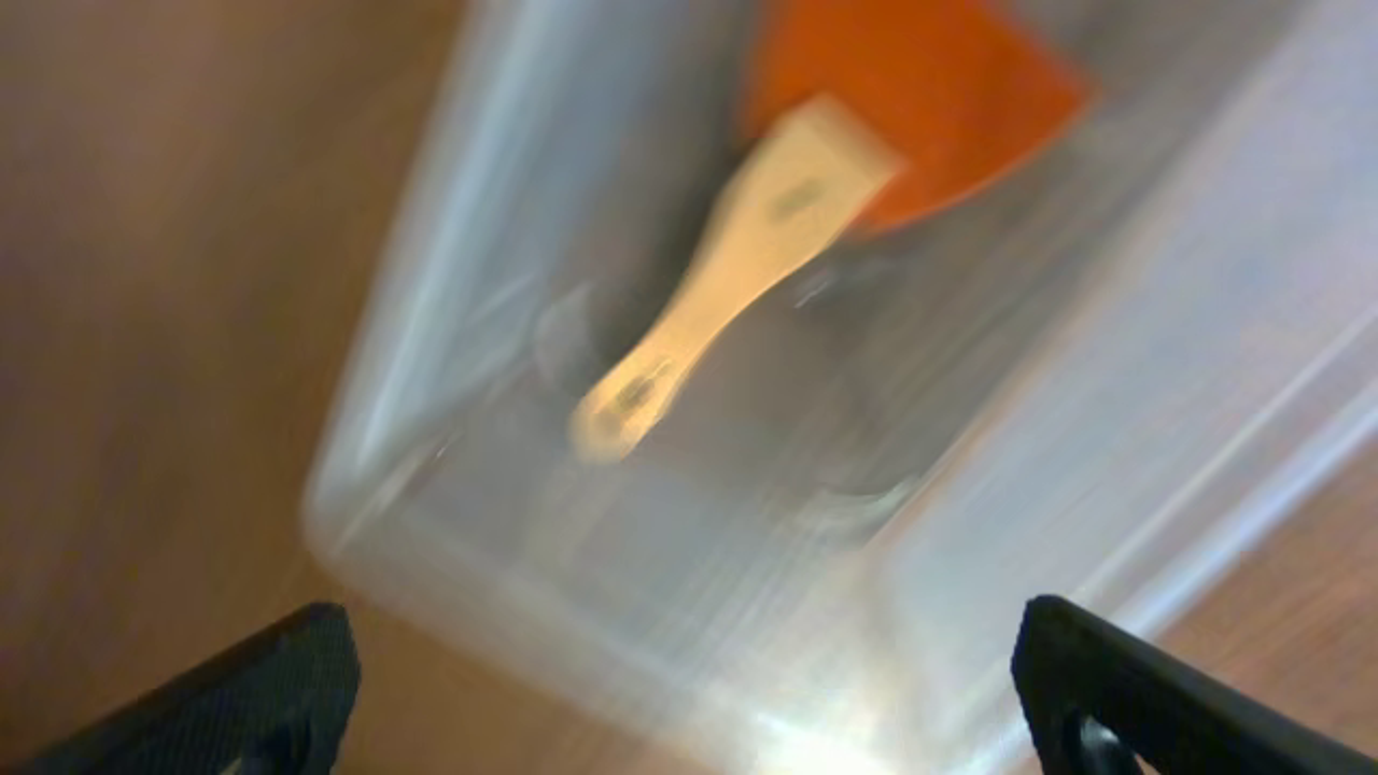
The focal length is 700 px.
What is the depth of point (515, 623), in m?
0.31
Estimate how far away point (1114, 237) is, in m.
0.22
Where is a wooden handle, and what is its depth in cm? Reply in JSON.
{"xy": [748, 237], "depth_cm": 21.9}
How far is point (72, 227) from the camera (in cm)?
26.5
